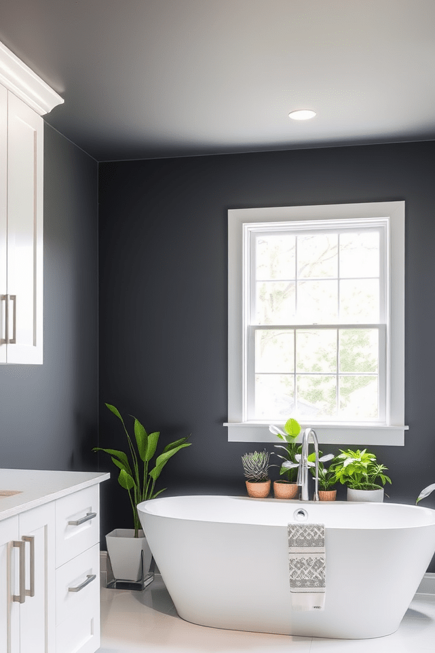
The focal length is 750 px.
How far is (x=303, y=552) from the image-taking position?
3.43m

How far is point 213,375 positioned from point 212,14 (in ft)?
7.68

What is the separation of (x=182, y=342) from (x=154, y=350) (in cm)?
19

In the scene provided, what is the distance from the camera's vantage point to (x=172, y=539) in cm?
365

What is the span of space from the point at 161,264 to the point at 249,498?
1556 mm

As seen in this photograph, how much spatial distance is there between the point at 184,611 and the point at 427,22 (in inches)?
114

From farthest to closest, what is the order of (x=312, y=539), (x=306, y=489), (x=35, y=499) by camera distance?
(x=306, y=489)
(x=312, y=539)
(x=35, y=499)

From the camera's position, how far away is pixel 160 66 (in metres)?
3.33

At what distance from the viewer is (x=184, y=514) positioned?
4328 millimetres

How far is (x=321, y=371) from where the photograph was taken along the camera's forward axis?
463 cm

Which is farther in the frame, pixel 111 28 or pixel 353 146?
pixel 353 146

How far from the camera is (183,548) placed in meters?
3.63

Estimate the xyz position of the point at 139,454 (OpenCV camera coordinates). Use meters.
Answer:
(-0.48, 0.79, 4.58)

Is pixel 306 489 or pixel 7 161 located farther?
pixel 306 489

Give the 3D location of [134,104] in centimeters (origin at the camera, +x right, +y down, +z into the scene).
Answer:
(-42, -110, 380)

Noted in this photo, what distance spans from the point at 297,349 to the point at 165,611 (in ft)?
5.72

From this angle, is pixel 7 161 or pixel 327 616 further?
pixel 327 616

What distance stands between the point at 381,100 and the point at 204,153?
4.21 feet

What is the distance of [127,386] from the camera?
4.79 m

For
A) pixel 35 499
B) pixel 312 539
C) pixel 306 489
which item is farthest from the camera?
pixel 306 489

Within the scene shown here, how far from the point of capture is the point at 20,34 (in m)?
2.95

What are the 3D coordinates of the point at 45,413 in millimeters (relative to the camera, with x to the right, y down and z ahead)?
(-940, 475, 4076)

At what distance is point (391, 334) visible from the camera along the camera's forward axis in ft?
14.6
